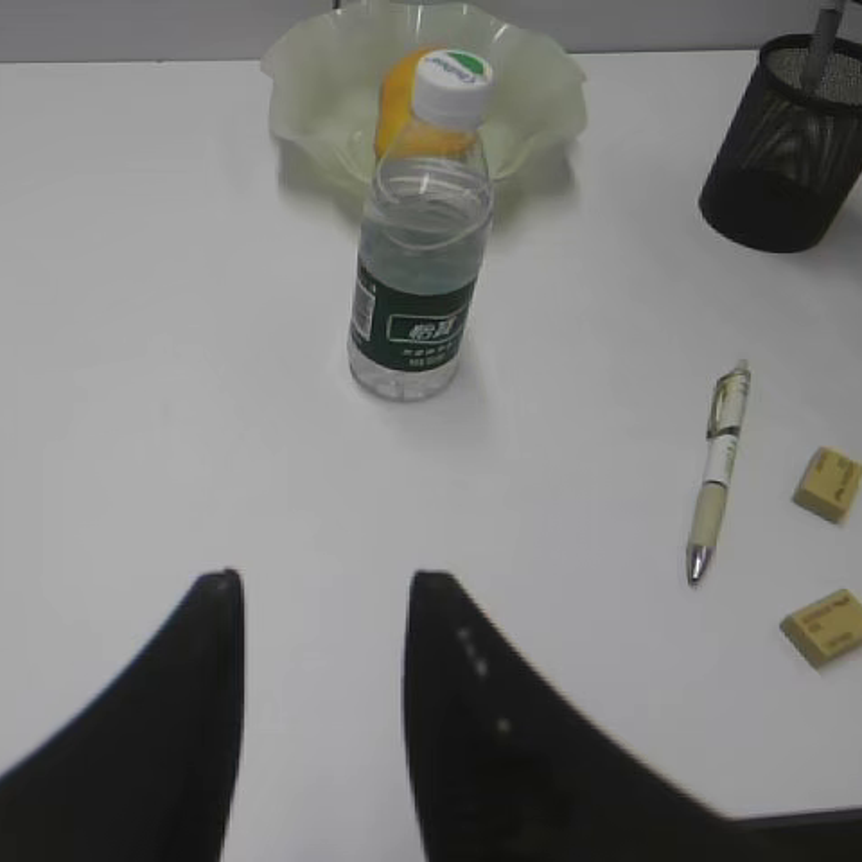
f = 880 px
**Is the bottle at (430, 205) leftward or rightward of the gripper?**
Right.

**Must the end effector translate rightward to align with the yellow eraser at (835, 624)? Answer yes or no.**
yes

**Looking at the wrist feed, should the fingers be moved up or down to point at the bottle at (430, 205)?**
The answer is up.

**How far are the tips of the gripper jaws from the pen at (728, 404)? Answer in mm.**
Approximately 385 millimeters.

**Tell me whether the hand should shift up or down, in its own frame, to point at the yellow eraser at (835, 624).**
Go down.

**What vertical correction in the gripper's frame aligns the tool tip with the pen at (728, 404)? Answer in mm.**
Go 86 millimeters down.

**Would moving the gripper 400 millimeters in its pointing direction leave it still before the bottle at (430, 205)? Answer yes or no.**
no

